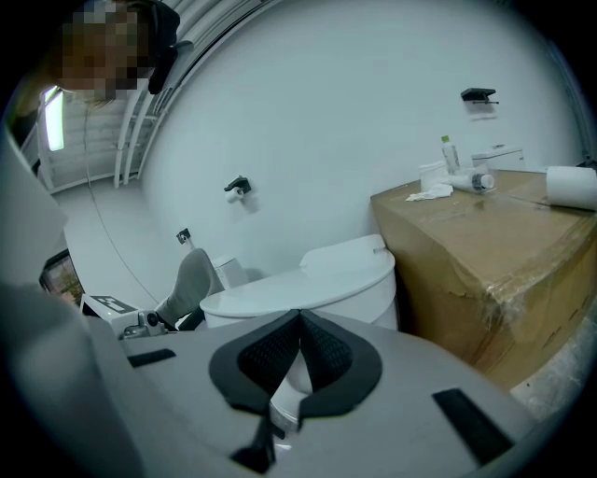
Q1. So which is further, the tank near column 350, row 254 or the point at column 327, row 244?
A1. The point at column 327, row 244

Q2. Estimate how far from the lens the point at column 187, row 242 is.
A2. 1531 mm

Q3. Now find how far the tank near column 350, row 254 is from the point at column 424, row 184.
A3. 398 mm

